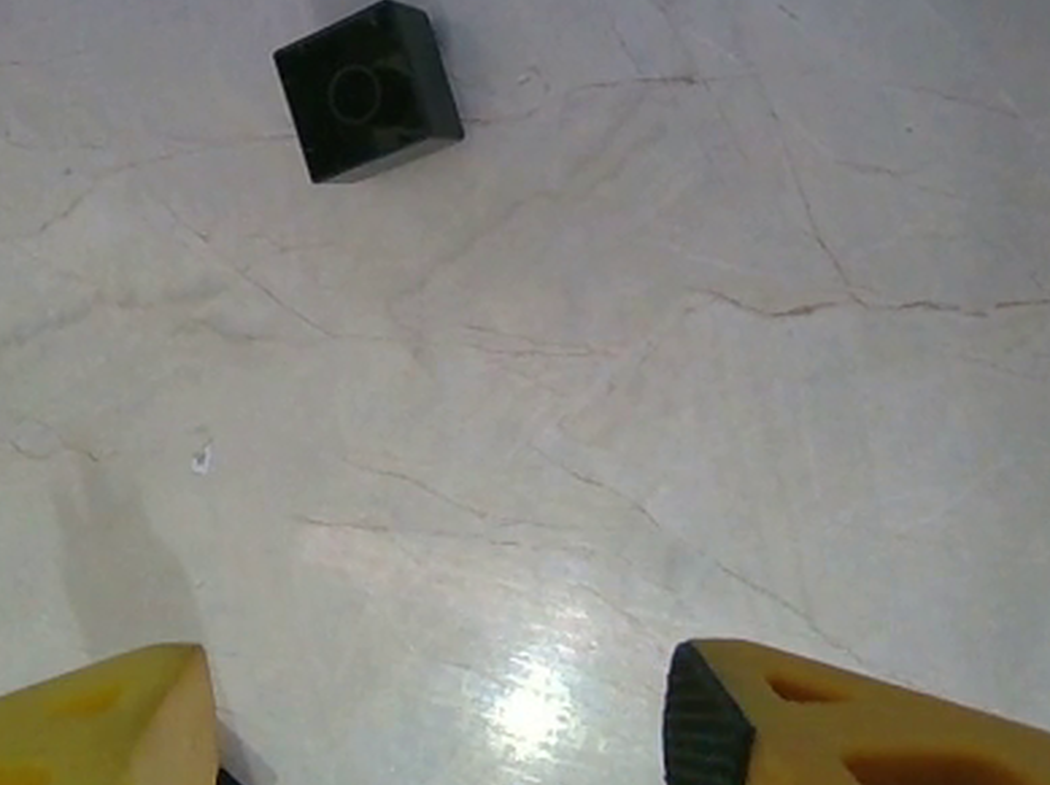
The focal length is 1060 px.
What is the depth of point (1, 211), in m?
0.309
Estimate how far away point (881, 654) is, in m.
0.220
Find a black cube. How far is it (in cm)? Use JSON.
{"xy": [368, 82], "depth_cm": 23.2}
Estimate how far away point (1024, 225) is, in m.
0.202
